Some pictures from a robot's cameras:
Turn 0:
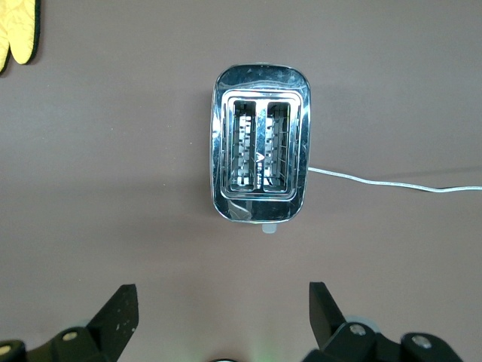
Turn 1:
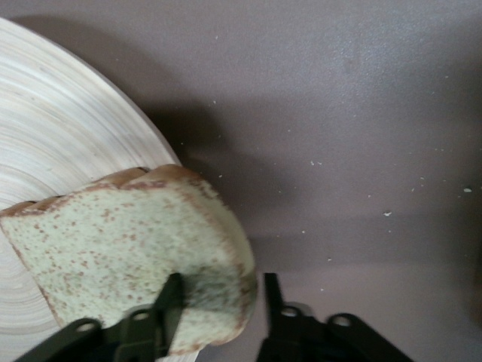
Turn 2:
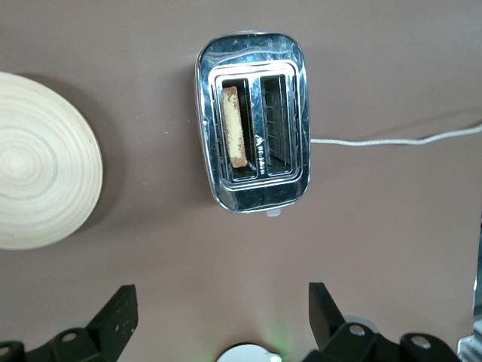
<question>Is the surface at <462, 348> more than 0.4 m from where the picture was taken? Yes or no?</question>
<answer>yes</answer>
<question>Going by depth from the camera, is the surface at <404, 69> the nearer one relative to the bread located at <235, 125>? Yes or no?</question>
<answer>no</answer>
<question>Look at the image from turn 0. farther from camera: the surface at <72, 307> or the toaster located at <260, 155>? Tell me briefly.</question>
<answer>The surface at <72, 307>.</answer>
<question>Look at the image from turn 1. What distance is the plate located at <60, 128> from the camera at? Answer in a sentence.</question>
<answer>The camera is 0.170 m from the plate located at <60, 128>.</answer>
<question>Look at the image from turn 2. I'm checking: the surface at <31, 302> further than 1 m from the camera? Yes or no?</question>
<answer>no</answer>
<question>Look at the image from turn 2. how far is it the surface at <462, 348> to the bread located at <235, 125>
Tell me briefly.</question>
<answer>About 0.987 m, straight-line.</answer>
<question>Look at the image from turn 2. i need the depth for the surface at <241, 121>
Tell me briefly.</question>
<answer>Depth: 0.428 m.</answer>
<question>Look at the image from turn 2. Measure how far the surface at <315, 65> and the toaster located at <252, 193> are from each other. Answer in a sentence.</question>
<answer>That's roughly 0.318 m.</answer>
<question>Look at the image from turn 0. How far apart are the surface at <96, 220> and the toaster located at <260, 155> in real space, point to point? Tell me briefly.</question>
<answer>About 0.425 m, straight-line.</answer>
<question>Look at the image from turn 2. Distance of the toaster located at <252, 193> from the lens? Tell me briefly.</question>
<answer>Estimated at 0.425 m.</answer>
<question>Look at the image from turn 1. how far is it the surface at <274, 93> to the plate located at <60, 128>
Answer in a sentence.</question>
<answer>It comes to 0.127 m.</answer>
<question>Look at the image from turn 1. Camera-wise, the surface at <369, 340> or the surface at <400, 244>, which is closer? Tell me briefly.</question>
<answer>the surface at <369, 340></answer>
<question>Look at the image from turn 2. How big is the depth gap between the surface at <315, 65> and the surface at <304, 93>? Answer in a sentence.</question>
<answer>I'd say 0.168 m.</answer>
